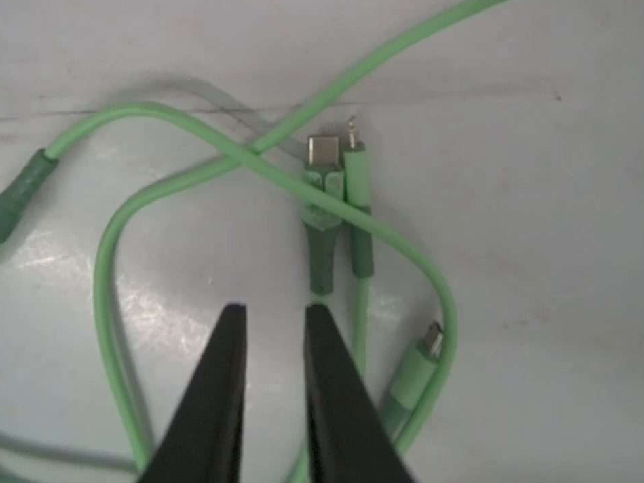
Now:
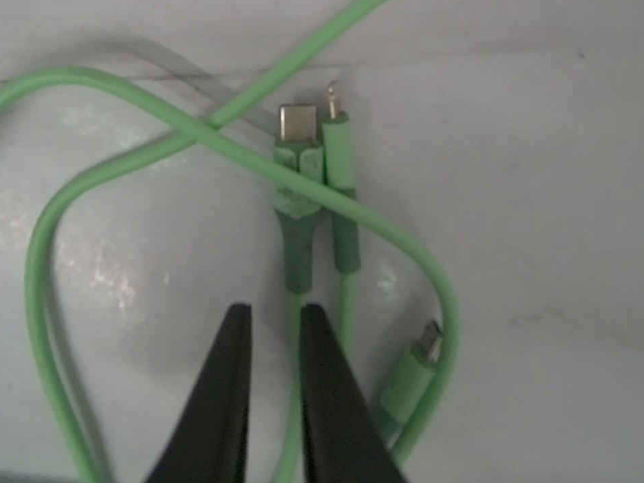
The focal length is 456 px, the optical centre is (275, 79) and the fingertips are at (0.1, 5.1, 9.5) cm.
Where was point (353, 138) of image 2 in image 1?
[369, 164]
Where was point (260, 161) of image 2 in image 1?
[292, 181]
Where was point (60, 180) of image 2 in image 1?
[124, 195]
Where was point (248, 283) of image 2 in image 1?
[279, 285]
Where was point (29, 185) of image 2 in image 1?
[99, 199]
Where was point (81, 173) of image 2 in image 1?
[142, 189]
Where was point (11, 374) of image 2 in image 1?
[76, 361]
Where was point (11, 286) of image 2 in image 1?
[81, 284]
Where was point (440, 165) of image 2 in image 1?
[442, 188]
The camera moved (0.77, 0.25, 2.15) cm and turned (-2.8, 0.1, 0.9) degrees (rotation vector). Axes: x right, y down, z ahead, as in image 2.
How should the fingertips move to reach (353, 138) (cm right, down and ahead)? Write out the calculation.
Same point in image 1: (369, 164)
Lens distortion: small, but non-square pixels can throw off triangulation
Depth by eye ≈ 10.3 cm
Right of the camera = (x - centre x) × depth / focal length = (353 - 275) × 10.3 / 456 = 1.8 cm
Down from the camera = (y - centre y) × depth / focal length = (138 - 79) × 10.3 / 456 = 1.3 cm
Offset = (right, down, depth) - fingertips = (1.8, 1.3, 10.3) - (0.1, 5.1, 9.5) = (1.7, -3.8, 0.8) cm
Between the fingers? no
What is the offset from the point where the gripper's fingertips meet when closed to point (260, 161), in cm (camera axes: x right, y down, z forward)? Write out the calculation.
Same point in image 1: (292, 181)
Lens distortion: small
Without the rotation = (292, 181) rotated by (2.8, -0.1, -0.9) degrees = (292, 158)
Parallax in x = 292 - 260 = 32 px
Pixels from centre = 292 - 275 = 17 px
Depth = (focal length × move right - pixels from centre × move ahead) / parallax = (456 × 0.77 - 17 × 2.15) / 32 = (351.12 - 36.55) / 32 = 314.57 / 32 = 9.8 cm
Right of the camera ≈ -0.3 cm
Down from the camera ≈ 1.6 cm
Offset = (right, down, depth) - fingertips = (-0.3, 1.6, 9.8) - (0.1, 5.1, 9.5) = (-0.4, -3.5, 0.3) cm
Between the fingers? no
